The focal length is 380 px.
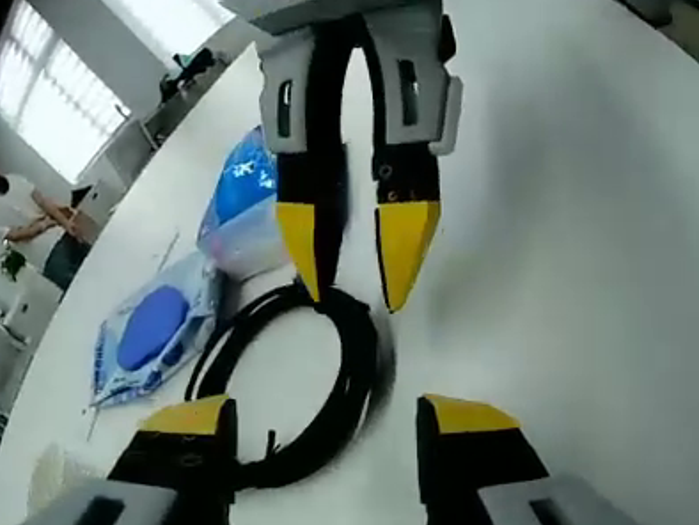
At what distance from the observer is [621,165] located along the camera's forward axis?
0.519 ft

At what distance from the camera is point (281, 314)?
9.87 inches

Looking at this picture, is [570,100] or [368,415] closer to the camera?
[368,415]

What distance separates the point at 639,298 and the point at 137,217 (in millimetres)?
819

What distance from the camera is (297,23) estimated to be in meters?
0.142

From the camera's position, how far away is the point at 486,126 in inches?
9.47

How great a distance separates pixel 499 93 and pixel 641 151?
13.1cm

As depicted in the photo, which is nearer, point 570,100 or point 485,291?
point 485,291

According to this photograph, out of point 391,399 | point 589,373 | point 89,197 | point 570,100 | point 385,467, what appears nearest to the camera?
point 589,373

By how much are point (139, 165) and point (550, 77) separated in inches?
115.83

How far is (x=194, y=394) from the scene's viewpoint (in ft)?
0.803

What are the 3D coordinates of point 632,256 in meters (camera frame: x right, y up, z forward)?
(0.127, -0.001, 0.134)

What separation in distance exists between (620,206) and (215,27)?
2.764 meters

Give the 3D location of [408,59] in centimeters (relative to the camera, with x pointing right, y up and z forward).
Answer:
(2.5, 8.1, 13.4)

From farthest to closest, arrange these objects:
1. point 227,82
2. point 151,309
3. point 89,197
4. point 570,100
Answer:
1. point 89,197
2. point 227,82
3. point 151,309
4. point 570,100

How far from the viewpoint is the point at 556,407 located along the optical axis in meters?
0.123

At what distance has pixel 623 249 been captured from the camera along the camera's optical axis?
0.453ft

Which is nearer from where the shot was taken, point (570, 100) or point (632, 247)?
point (632, 247)

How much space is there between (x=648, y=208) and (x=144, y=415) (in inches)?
15.01

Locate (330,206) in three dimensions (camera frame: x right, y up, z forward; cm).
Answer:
(-0.9, 2.6, 17.5)

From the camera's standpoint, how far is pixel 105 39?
2234 millimetres

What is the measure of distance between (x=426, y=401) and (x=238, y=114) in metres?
0.702

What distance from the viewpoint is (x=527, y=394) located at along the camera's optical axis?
13.4cm
